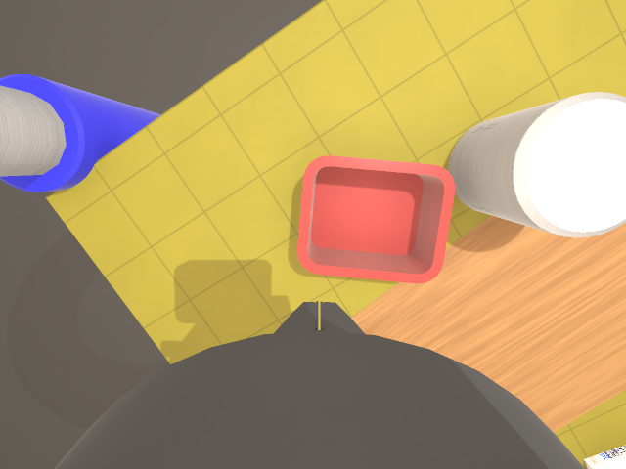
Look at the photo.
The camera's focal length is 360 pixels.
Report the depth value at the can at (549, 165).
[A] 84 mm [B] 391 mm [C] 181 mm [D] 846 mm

C

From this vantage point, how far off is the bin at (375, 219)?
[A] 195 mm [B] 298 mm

B

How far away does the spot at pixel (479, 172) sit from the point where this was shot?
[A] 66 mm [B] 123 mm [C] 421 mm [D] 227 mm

D

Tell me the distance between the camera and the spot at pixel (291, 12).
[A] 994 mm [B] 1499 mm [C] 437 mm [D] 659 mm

A

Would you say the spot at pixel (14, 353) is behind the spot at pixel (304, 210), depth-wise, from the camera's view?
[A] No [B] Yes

B

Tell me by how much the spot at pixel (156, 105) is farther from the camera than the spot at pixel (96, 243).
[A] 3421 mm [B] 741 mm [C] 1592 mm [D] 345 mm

B

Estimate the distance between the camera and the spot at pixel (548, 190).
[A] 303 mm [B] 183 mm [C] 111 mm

B

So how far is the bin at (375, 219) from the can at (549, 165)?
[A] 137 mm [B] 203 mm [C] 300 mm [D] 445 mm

A

